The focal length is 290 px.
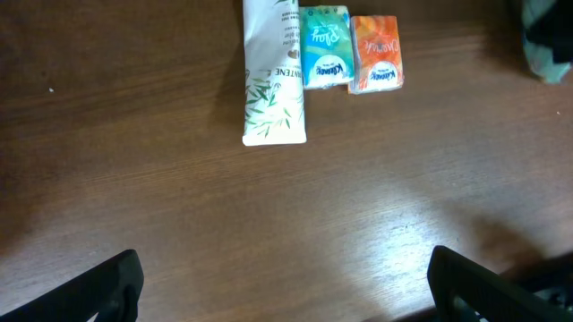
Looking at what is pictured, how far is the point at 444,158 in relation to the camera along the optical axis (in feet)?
1.166

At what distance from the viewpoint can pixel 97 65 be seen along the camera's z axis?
0.871 feet

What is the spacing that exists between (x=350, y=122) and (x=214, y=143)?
0.149m

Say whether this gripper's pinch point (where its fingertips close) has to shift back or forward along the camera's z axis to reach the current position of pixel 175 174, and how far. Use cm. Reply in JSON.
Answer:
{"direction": "forward", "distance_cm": 19.5}

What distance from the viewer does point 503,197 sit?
381mm

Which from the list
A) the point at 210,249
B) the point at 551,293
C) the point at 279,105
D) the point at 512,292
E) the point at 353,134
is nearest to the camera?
the point at 512,292

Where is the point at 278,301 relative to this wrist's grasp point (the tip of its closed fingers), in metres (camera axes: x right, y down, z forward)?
(-0.009, 0.125, 0.233)

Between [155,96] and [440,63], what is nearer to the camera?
[155,96]

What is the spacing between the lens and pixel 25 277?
0.885 feet

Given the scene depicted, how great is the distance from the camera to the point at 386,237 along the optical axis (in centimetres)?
34.9

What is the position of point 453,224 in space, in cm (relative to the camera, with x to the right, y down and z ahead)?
(21.2, 7.9, 36.8)

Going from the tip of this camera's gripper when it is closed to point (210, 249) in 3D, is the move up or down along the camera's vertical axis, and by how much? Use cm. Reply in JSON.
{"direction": "down", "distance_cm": 5.9}

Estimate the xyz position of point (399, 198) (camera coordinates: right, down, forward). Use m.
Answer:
(0.134, 0.044, 0.348)

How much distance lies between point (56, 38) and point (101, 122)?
0.263ft

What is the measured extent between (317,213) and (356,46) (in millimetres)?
180

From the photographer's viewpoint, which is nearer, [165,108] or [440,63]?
[165,108]

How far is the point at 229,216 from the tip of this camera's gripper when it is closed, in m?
0.221

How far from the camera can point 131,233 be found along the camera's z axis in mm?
287

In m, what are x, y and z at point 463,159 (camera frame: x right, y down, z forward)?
(0.220, -0.003, 0.361)

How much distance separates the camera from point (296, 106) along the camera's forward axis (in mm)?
276

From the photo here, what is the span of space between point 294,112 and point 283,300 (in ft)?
0.696

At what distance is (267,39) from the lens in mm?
268

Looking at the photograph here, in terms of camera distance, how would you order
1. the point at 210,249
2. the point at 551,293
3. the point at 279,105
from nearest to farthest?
the point at 279,105
the point at 210,249
the point at 551,293

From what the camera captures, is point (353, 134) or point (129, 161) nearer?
point (129, 161)

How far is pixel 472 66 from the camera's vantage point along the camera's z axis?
0.351 metres

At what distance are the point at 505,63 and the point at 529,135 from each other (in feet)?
0.336

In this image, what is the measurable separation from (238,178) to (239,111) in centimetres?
6.9
